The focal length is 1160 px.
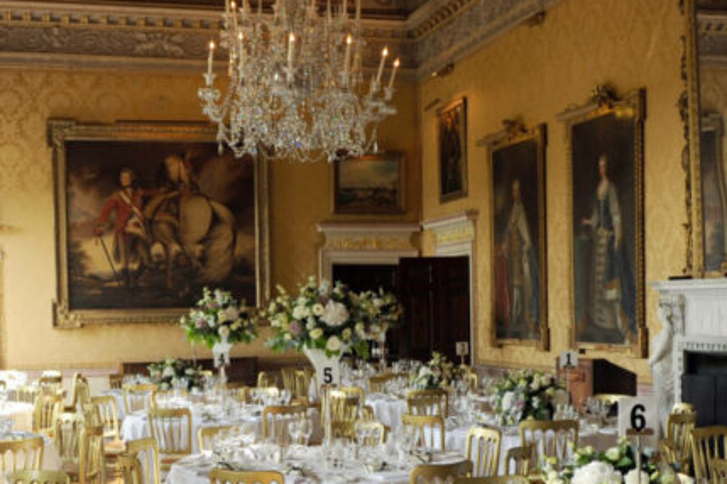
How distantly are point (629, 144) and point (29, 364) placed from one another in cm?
890

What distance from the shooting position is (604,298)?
12359mm

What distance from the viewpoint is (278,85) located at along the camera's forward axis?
1052cm

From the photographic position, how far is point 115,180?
16598mm

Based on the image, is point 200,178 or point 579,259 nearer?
point 579,259

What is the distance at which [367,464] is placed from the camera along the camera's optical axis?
724 cm

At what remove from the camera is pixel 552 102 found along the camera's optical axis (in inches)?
535

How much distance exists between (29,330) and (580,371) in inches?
315

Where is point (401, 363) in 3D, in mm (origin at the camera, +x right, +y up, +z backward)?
(494, -1570, -14903)

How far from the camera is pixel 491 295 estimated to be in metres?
15.2

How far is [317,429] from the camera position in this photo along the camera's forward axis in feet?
37.5

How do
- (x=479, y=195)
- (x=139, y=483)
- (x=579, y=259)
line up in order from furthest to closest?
1. (x=479, y=195)
2. (x=579, y=259)
3. (x=139, y=483)

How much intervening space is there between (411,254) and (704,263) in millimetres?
7471

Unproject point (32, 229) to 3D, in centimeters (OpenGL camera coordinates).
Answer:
(-463, 16, -1632)

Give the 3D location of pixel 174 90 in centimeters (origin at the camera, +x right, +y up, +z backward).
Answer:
(-274, 218, -1715)

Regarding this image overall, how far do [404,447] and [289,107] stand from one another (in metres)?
4.22

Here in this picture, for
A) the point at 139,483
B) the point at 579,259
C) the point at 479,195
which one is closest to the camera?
the point at 139,483

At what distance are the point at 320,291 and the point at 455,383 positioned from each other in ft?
11.6

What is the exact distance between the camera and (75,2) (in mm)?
16621

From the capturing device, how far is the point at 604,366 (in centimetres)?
1262

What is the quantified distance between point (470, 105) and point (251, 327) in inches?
208

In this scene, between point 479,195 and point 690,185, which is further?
point 479,195

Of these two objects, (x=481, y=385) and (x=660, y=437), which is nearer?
(x=660, y=437)
